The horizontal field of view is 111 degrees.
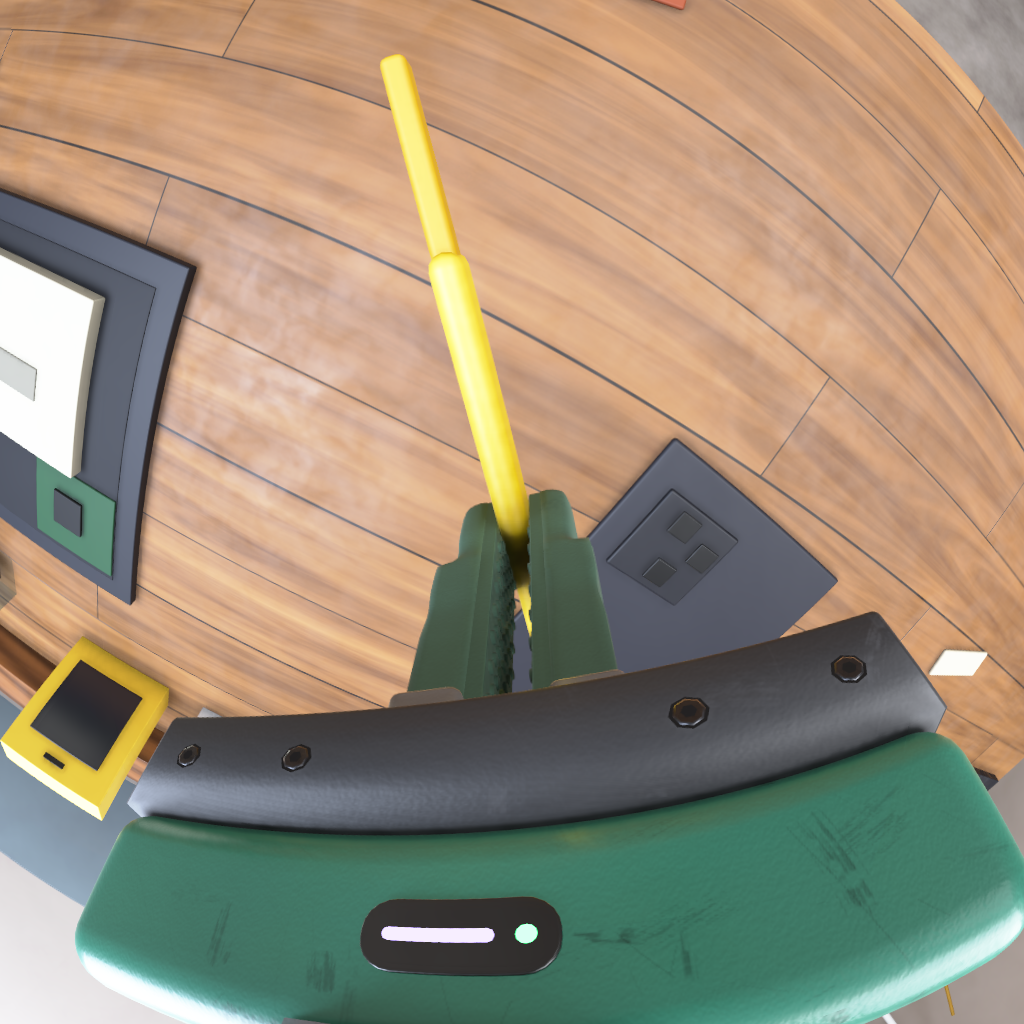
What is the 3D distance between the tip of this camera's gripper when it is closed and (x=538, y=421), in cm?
31.5

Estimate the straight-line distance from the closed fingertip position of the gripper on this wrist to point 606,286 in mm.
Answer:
319

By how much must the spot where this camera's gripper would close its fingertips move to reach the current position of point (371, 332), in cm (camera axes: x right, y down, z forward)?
(-12.2, -15.6, 26.9)

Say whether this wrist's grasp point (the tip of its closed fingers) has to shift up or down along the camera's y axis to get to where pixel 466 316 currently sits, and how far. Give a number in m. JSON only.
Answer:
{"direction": "up", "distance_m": 0.046}

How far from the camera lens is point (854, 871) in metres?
0.032

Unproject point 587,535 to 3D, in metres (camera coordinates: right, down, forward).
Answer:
(0.073, 0.023, 0.509)

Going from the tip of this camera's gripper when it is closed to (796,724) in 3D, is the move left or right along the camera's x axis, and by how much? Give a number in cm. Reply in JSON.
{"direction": "right", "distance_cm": 2.8}

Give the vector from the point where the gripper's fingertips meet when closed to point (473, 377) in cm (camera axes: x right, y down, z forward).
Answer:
(-1.1, -3.4, -3.8)

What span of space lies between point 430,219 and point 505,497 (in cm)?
6.7

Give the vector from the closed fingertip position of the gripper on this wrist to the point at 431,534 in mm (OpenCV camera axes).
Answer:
(-81, 18, 359)

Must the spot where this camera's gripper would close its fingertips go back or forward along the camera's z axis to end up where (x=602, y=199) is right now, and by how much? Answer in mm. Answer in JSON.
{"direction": "forward", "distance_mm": 213}

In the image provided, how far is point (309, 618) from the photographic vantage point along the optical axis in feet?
1.866

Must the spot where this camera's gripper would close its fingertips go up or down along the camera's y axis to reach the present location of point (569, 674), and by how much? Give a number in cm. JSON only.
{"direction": "down", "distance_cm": 2.2}

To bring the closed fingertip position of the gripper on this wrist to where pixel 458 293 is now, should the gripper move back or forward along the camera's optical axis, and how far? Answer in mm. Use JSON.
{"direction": "back", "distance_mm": 46}

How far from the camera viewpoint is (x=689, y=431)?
45.6 cm

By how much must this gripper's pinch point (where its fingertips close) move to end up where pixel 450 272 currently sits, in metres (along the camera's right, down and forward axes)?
(-0.016, -0.055, -0.049)

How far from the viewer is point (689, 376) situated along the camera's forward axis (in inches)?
17.03

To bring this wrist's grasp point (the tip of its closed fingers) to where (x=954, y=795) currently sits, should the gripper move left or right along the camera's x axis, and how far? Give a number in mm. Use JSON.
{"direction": "right", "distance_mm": 40}
